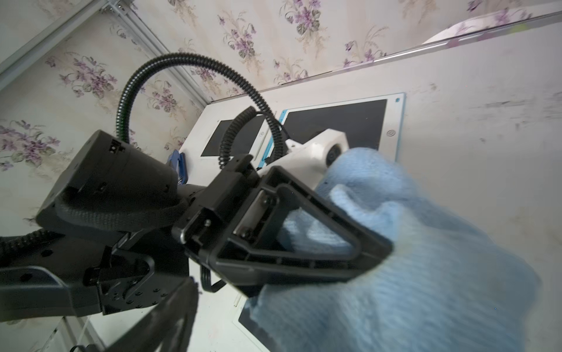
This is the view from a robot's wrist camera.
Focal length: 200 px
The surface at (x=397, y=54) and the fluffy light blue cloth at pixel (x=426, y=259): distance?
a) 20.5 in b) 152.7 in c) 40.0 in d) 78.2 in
a
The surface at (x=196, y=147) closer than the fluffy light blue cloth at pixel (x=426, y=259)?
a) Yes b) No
b
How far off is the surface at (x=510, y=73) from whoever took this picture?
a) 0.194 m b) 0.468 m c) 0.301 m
c
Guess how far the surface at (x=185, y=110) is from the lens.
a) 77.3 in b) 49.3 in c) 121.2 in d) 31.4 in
d
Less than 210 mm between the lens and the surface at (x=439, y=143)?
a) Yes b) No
b
